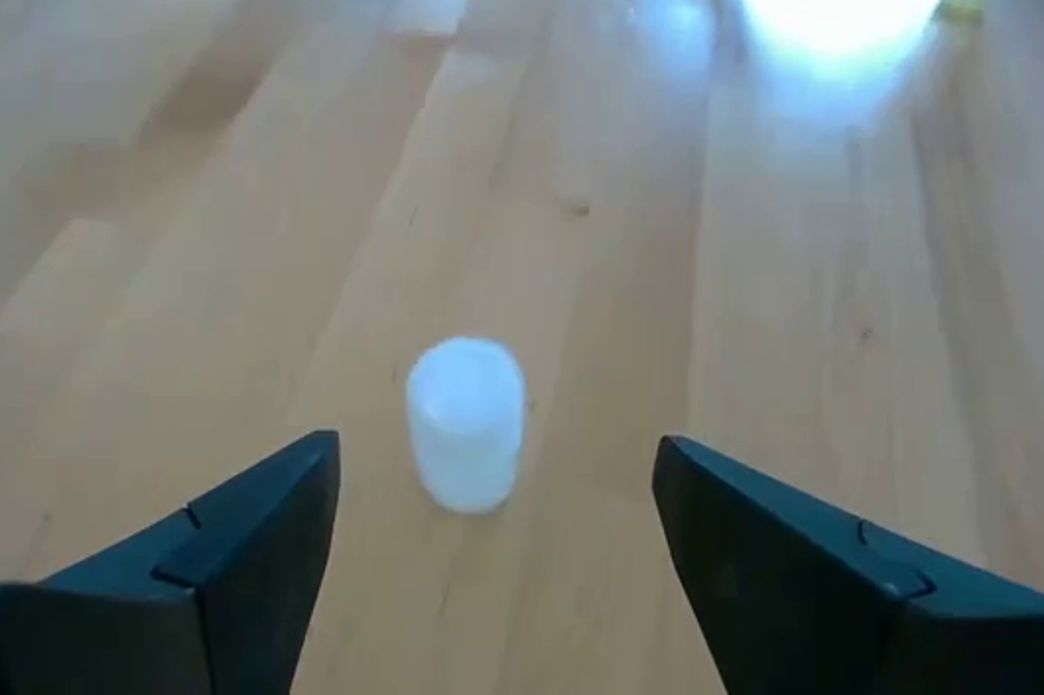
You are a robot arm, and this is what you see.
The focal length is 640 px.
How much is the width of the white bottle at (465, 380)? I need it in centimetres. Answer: Close to 3.1 cm.
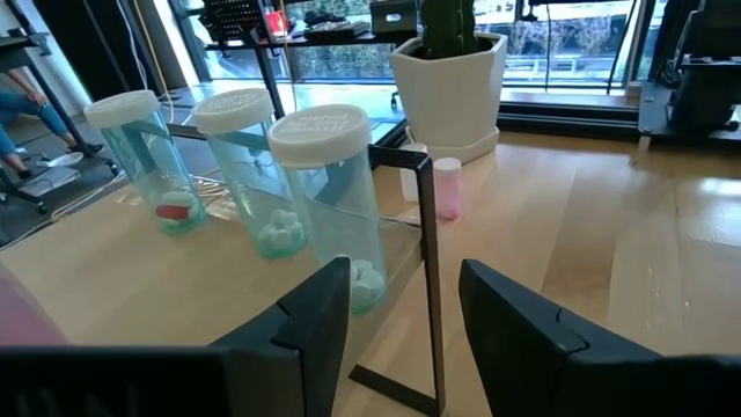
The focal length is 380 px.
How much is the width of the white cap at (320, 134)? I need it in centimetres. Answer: Close to 2.7 cm.
